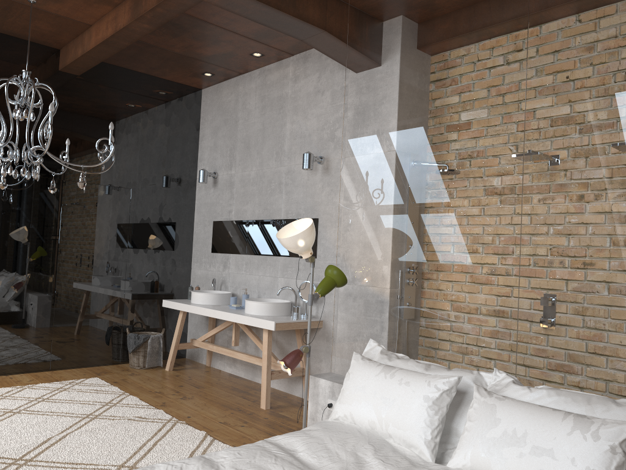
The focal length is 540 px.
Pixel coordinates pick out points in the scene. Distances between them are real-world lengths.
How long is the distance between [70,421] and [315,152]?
10.1 feet

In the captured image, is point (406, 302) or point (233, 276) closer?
point (406, 302)

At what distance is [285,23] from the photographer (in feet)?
13.4

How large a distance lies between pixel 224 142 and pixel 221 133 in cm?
13

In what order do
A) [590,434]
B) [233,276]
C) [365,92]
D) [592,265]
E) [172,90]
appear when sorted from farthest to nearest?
[172,90], [233,276], [365,92], [592,265], [590,434]

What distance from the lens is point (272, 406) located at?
4.77 metres

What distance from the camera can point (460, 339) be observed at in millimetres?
3183

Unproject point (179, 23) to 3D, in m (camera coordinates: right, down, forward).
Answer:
(-1.21, -1.91, 4.89)

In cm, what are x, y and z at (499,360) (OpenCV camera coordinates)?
(103, 69, 299)

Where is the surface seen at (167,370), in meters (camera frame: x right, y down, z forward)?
(-1.59, 1.48, 5.93)

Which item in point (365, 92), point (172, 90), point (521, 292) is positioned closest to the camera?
point (521, 292)

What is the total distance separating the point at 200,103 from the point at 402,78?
151 inches

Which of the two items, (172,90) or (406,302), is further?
(172,90)

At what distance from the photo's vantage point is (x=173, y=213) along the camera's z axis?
659 centimetres

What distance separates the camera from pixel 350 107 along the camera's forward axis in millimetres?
3980

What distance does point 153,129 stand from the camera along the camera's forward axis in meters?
6.40

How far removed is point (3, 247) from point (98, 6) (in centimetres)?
251

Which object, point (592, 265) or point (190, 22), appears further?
point (190, 22)

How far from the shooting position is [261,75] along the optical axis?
5.91m

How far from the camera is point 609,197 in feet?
8.64

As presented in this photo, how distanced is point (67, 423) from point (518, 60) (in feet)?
12.8

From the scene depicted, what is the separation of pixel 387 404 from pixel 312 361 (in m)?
2.30

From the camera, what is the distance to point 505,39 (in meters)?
3.09
